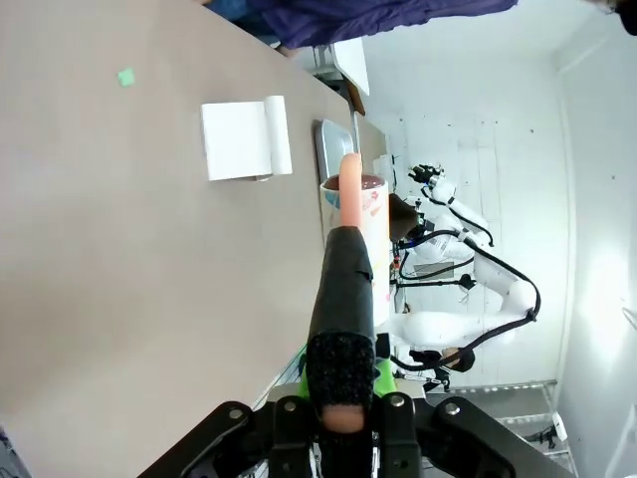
The spot at pixel (594,76) is at a depth of 2.3 meters.
The distance from the camera to the spot at pixel (599,303) is 2.6 meters.
Of the spot at pixel (533,41) and the lint roller at (343,289), the camera is farther from the spot at pixel (533,41).
From where the picture was taken, the spot at pixel (128,263) is about 0.3 meters away.
The depth of the spot at pixel (438,80) is 3.6 meters.
Going straight from the spot at pixel (128,263) to the lint roller at (343,289) covers 0.3 meters.
The photo places the spot at pixel (611,325) at a depth of 2.3 meters.
